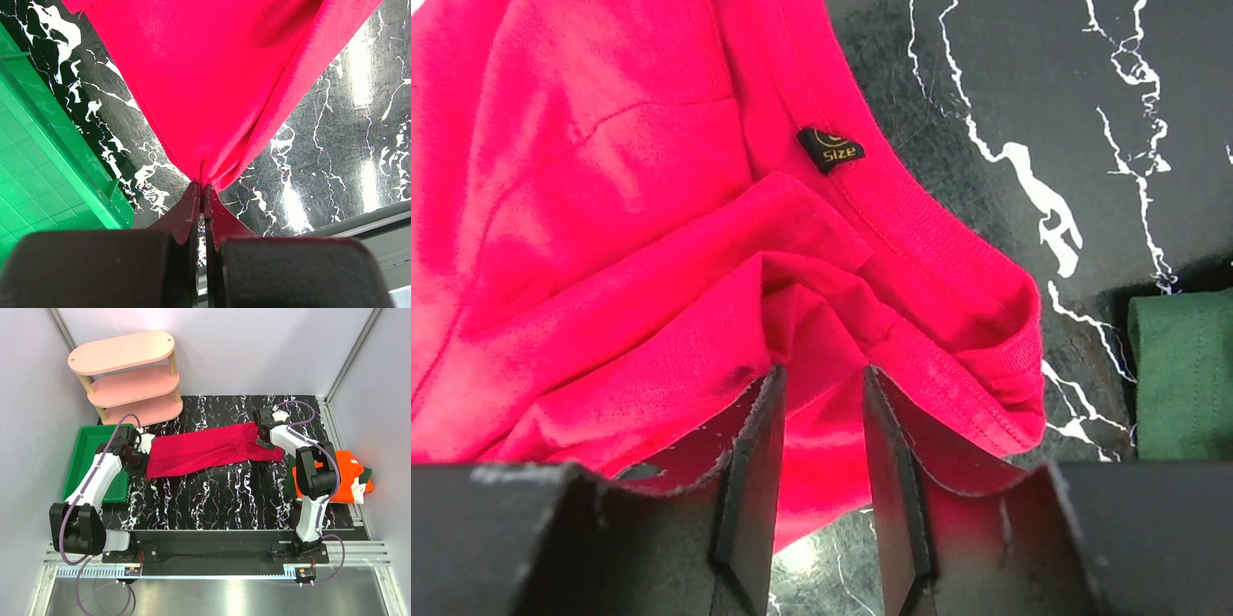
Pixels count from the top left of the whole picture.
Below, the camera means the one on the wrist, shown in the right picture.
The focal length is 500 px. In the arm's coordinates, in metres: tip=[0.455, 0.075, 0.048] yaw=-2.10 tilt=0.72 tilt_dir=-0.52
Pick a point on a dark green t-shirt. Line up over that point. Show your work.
Dark green t-shirt: at (1182, 372)
Where the gripper would land: (822, 372)
Gap right in the picture ≈ 0.125 m
Gap up in the picture ≈ -0.006 m
Picture right, in the arm's axes = (cos(yaw), sin(yaw)) = (cos(-2.10), sin(-2.10)) = (-0.505, -0.863)
Picture up, in the arm's axes = (-sin(yaw), cos(yaw)) = (0.863, -0.505)
Move = gap right * picture right + gap up * picture up = 0.125 * (-0.505, -0.863) + (-0.006) * (0.863, -0.505) = (-0.068, -0.105) m
New position = tip + move = (0.455, 0.075) + (-0.068, -0.105) = (0.387, -0.030) m
Distance to move = sqrt((-0.068)^2 + (-0.105)^2) = 0.125 m
Already lined up (within 0.02 m)? 0.125 >= 0.02, so no
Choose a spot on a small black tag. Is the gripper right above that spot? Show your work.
Small black tag: at (831, 149)
Where the gripper would land: (822, 372)
Gap right in the picture ≈ 0.004 m
Gap up in the picture ≈ 0.069 m
Picture right, in the arm's axes = (cos(yaw), sin(yaw)) = (cos(-2.10), sin(-2.10)) = (-0.505, -0.863)
Picture up, in the arm's axes = (-sin(yaw), cos(yaw)) = (0.863, -0.505)
Move = gap right * picture right + gap up * picture up = 0.004 * (-0.505, -0.863) + 0.069 * (0.863, -0.505) = (0.058, -0.038) m
New position = tip + move = (0.455, 0.075) + (0.058, -0.038) = (0.513, 0.037) m
Distance to move = sqrt(0.058^2 + (-0.038)^2) = 0.069 m
Lined up (within 0.02 m)? 0.069 >= 0.02, so no
